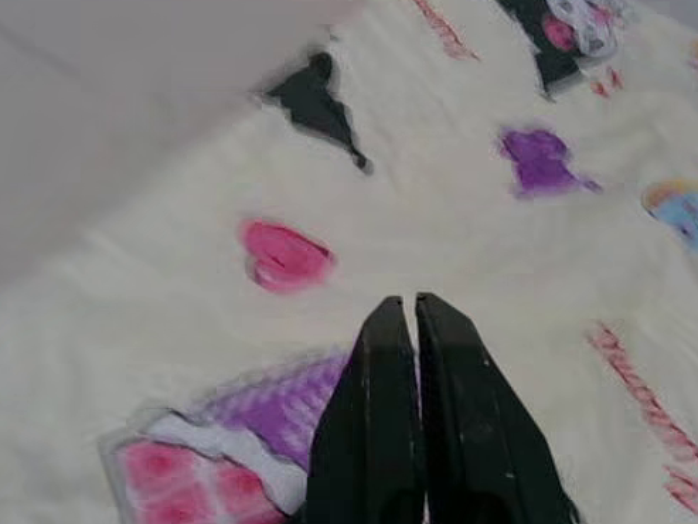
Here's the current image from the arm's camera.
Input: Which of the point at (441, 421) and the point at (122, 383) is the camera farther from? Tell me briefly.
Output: The point at (122, 383), I'd say.
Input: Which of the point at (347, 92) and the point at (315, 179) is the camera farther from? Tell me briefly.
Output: The point at (347, 92), I'd say.
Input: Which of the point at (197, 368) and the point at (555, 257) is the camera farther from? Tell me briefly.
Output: The point at (555, 257), I'd say.
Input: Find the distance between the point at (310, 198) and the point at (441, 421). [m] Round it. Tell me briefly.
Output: My estimate is 0.38 metres.
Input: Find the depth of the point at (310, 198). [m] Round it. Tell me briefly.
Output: The depth is 0.45 metres.
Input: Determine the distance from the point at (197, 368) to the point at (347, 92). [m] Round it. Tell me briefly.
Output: They're about 0.32 metres apart.
